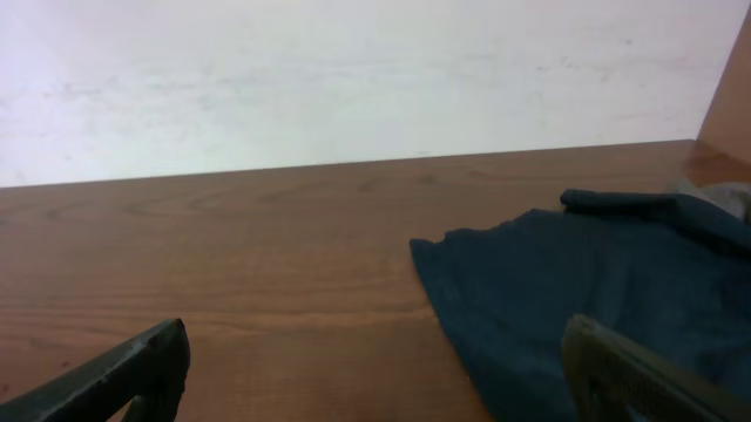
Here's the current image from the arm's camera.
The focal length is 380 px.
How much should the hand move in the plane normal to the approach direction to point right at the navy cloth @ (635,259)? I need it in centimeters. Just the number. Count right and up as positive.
22.6, -10.4
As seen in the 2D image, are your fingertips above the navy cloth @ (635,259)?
no
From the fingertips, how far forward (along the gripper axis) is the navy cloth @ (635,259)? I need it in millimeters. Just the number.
209
